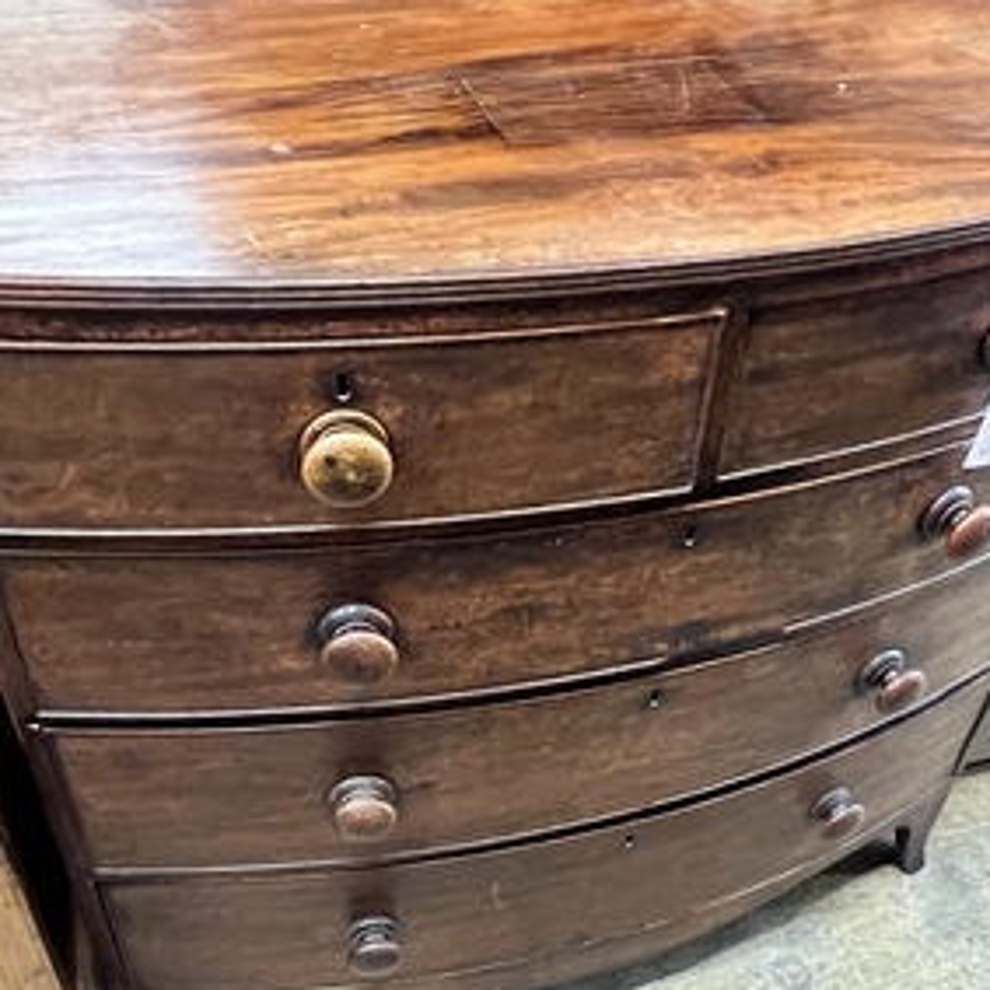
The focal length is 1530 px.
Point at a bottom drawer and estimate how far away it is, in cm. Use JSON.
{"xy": [522, 886], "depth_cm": 160.9}
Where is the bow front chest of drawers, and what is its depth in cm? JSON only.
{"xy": [512, 428], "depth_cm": 115.4}
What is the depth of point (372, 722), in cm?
135.3
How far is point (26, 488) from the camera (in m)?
1.121
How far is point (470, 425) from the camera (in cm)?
114.0
